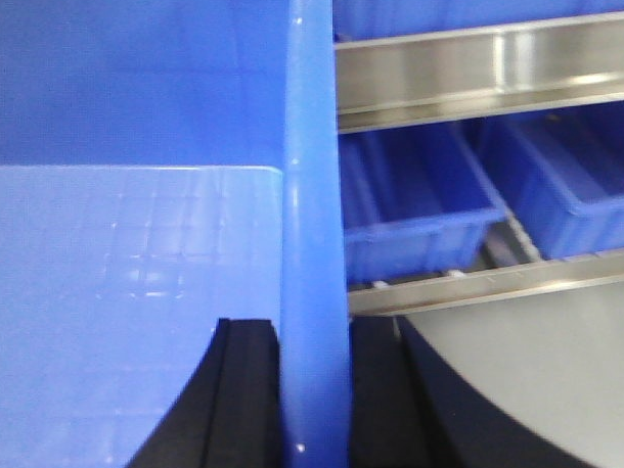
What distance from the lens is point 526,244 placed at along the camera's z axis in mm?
975

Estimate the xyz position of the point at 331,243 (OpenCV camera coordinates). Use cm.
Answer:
(0.5, 0.2, 12.2)

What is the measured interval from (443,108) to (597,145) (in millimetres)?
684

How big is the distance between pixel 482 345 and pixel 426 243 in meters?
0.245

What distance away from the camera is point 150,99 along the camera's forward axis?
28.0 cm

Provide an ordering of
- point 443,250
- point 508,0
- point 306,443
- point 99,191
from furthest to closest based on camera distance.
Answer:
point 443,250, point 508,0, point 99,191, point 306,443

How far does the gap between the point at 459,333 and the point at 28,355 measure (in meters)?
0.806

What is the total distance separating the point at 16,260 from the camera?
29.6 centimetres

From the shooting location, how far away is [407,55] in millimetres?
475

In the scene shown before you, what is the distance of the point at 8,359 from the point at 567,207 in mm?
845

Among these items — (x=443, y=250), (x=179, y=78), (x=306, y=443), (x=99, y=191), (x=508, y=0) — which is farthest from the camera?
(x=443, y=250)

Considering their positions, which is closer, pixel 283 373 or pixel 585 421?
pixel 283 373

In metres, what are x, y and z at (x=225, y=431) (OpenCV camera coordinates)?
(-0.013, 0.030, 0.078)

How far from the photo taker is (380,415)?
0.082 metres

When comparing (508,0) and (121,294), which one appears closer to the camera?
(121,294)

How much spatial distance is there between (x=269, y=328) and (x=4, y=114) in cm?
25.5

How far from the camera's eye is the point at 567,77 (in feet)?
1.721

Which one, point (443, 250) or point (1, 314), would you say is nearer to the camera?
point (1, 314)

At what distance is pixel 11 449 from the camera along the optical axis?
0.248 m

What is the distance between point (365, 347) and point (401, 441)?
25 millimetres

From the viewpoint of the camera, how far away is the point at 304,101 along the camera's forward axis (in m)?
0.145

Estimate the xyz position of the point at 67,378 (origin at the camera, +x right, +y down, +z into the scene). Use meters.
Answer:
(-0.127, 0.075, 0.266)

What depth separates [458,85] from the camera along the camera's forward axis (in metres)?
0.511
